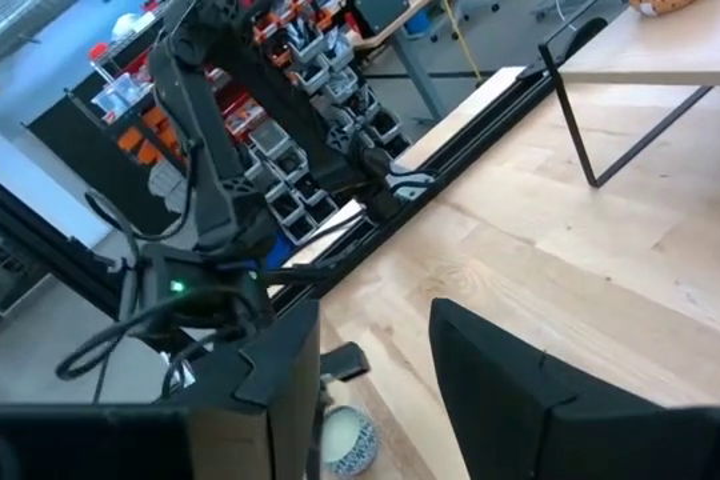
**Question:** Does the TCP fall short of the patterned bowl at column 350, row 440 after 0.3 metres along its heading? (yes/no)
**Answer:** no

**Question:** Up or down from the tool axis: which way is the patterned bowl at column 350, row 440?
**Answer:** down

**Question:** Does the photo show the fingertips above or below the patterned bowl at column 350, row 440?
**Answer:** above

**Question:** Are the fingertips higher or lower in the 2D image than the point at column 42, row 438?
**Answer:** higher

